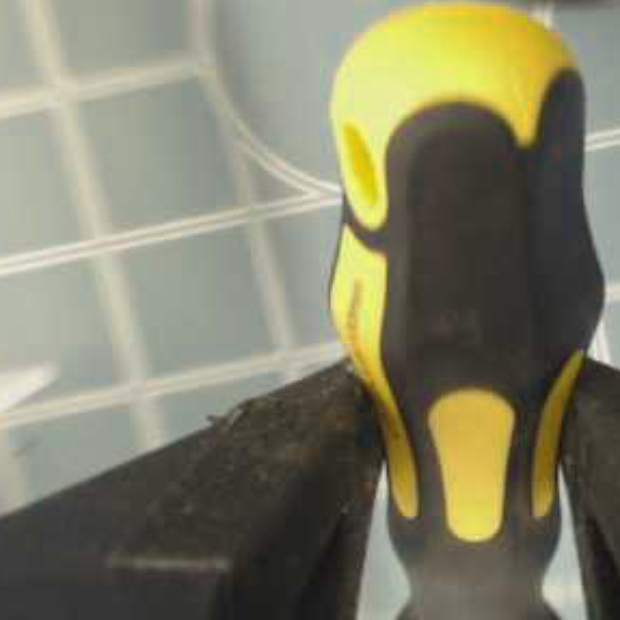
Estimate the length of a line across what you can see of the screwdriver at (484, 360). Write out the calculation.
Actual size ~ 2.1 cm
Edge pixels: (353, 360), (582, 360)
Size in the image = 582 - 353 = 229 px
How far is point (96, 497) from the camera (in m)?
0.10
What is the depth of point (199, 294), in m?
0.23
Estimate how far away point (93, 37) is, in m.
0.22
